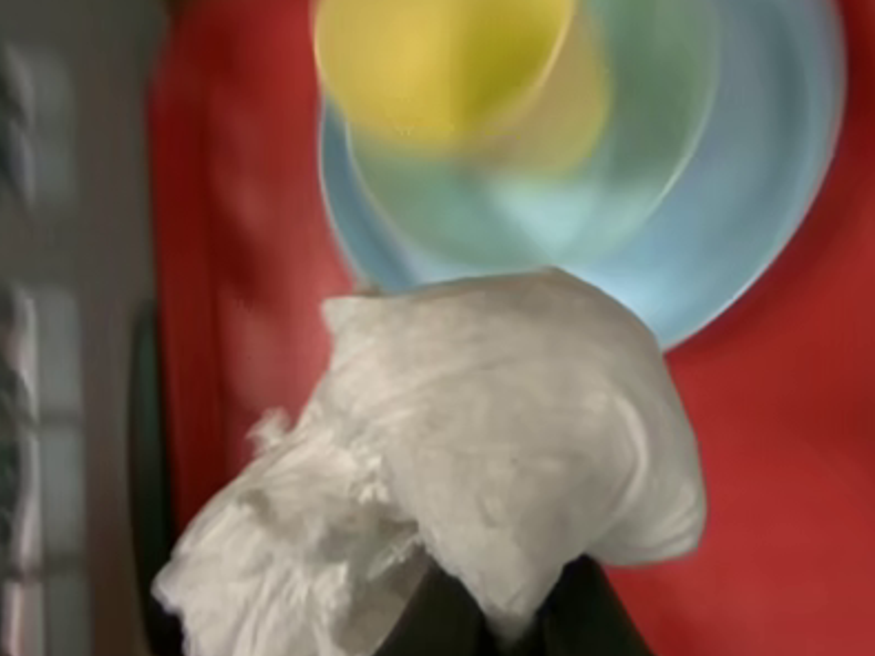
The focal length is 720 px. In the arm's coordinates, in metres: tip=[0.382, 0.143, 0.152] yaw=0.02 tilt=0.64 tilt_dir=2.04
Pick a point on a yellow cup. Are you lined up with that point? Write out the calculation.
Yellow cup: at (464, 74)
Spot straight below the gripper: (660, 435)
Offset right in the picture ≈ -0.036 m
Offset up in the picture ≈ 0.096 m
Picture right, in the arm's axes = (cos(yaw), sin(yaw)) = (cos(0.02), sin(0.02)) = (1.000, 0.020)
Picture up, in the arm's axes = (-sin(yaw), cos(yaw)) = (-0.020, 1.000)
Move = offset right * picture right + offset up * picture up = -0.036 * (1.000, 0.020) + 0.096 * (-0.020, 1.000) = (-0.038, 0.095) m
Target = tip + move = (0.382, 0.143) + (-0.038, 0.095) = (0.344, 0.238) m
Distance to move = sqrt((-0.038)^2 + 0.095^2) = 0.102 m
Lined up (within 0.02 m)? 0.102 >= 0.02, so no
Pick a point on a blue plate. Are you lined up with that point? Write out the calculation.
Blue plate: at (714, 236)
Spot straight below the gripper: (660, 435)
Offset right in the picture ≈ 0.021 m
Offset up in the picture ≈ 0.066 m
Picture right, in the arm's axes = (cos(yaw), sin(yaw)) = (cos(0.02), sin(0.02)) = (1.000, 0.020)
Picture up, in the arm's axes = (-sin(yaw), cos(yaw)) = (-0.020, 1.000)
Move = offset right * picture right + offset up * picture up = 0.021 * (1.000, 0.020) + 0.066 * (-0.020, 1.000) = (0.020, 0.066) m
Target = tip + move = (0.382, 0.143) + (0.020, 0.066) = (0.402, 0.209) m
Distance to move = sqrt(0.020^2 + 0.066^2) = 0.069 m
Lined up (within 0.02 m)? 0.069 >= 0.02, so no
